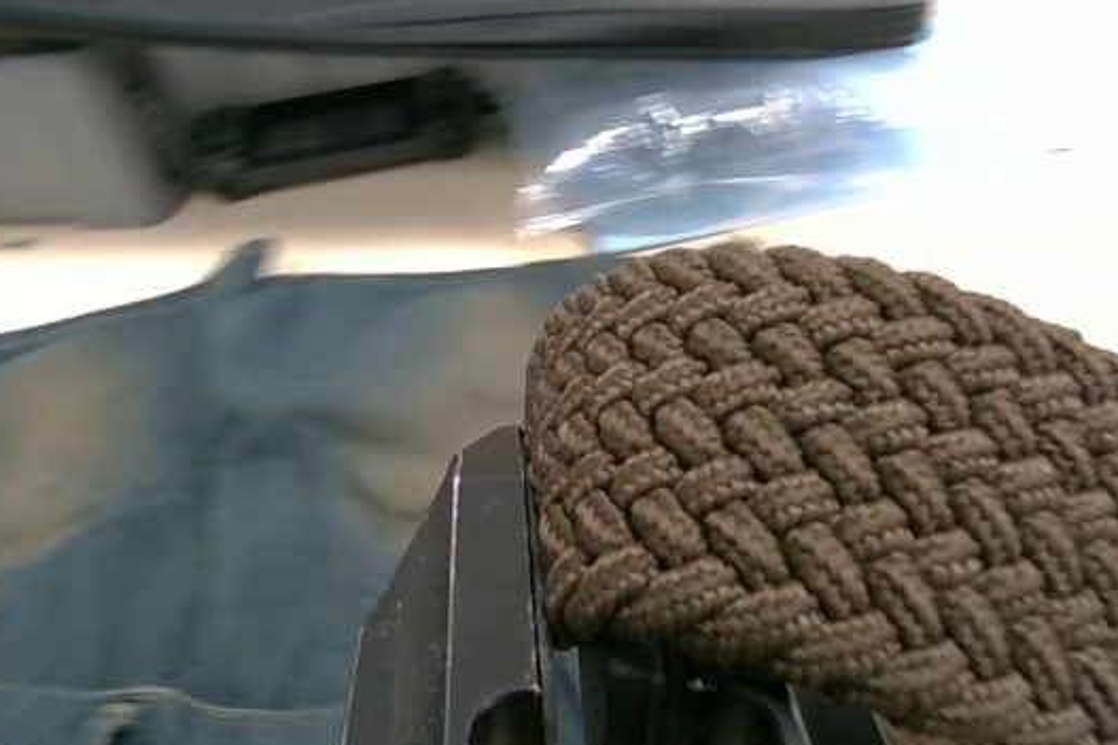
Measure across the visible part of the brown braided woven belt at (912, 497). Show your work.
Physical size ≈ 3.3 cm
Opposite edges: (839, 697), (987, 295)
Apparent size = √((987 − 839)² + (697 − 295)²) = 428 px
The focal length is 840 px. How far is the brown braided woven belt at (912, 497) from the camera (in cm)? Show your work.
Depth = focal length × physical size / apparent size = 840 × 3.3 / 428 = 6.5 cm
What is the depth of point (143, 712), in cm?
25.4
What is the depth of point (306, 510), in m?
0.321
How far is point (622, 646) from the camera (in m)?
0.063
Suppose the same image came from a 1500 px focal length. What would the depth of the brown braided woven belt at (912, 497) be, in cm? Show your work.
Depth = focal length × physical size / apparent size = 1500 × 3.3 / 428 = 11.6 cm
